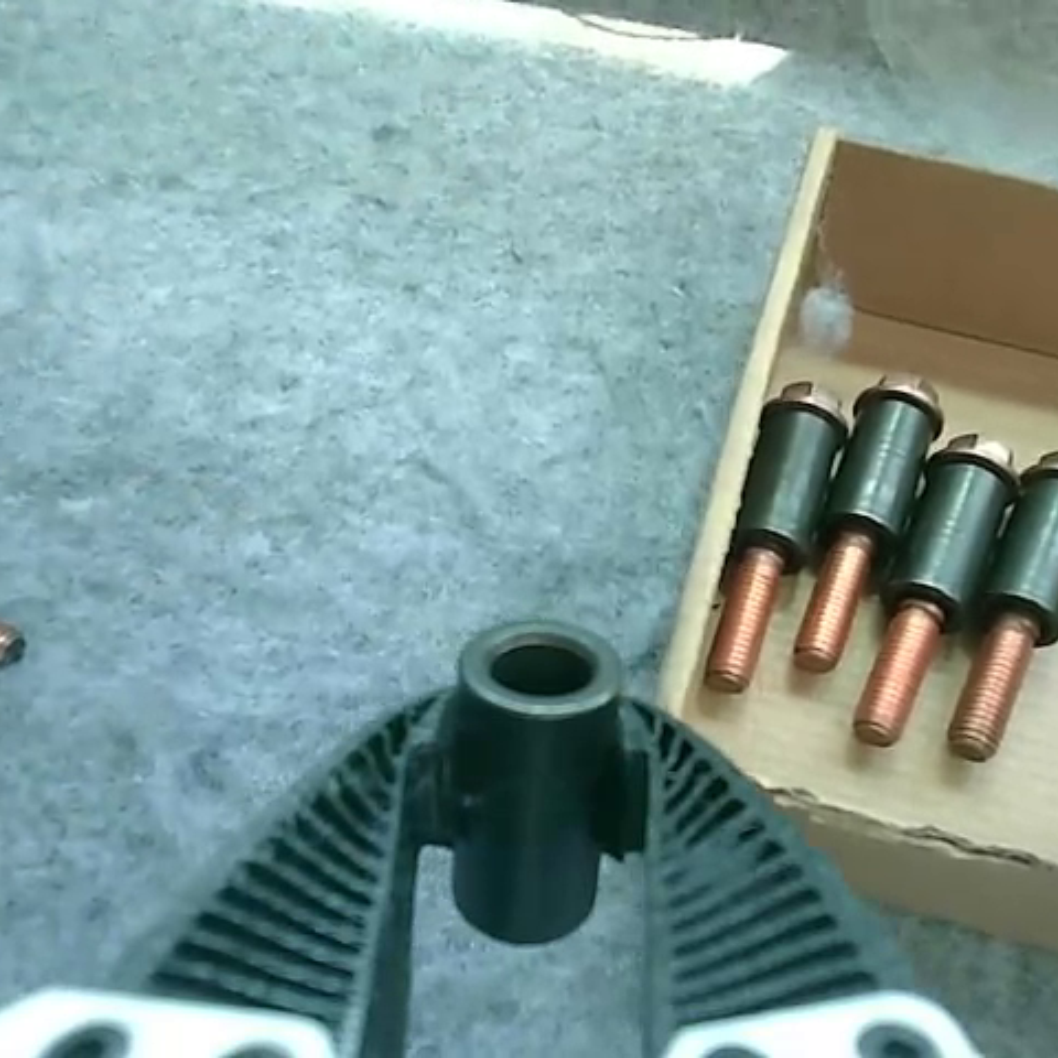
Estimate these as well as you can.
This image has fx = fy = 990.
Looking at the picture, what's the actual width of the sleeve at pixel x=525, y=803?

roughly 21 mm

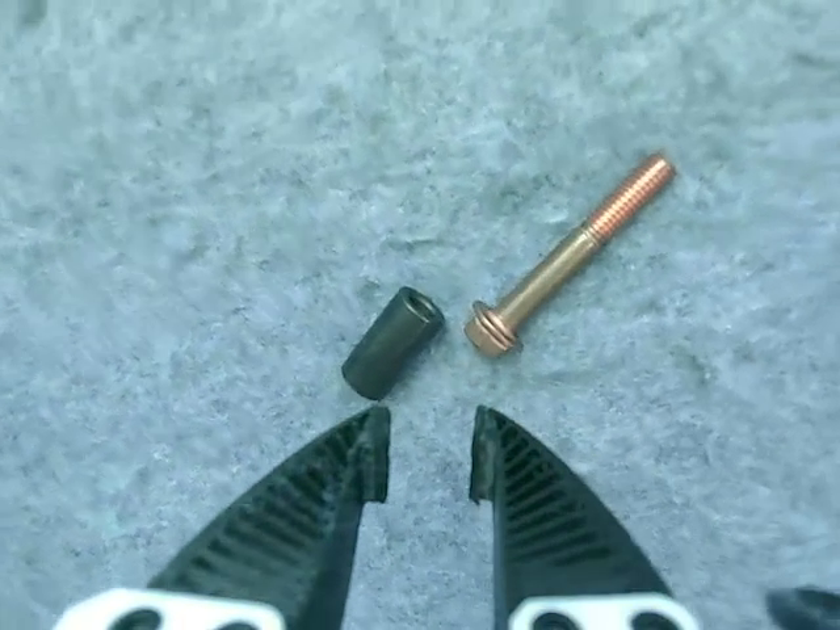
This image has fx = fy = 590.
Looking at the picture, what's the actual width of the short black sleeve at pixel x=394, y=343?

roughly 16 mm

